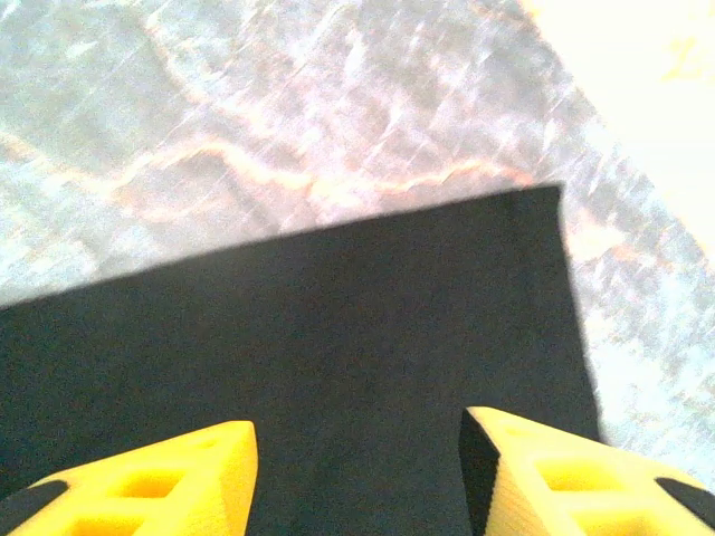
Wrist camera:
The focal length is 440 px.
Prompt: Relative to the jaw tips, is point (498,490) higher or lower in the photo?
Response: lower

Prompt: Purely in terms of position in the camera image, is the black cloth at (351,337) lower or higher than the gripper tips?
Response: higher

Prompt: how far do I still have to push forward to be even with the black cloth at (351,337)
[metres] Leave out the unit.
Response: 0.056

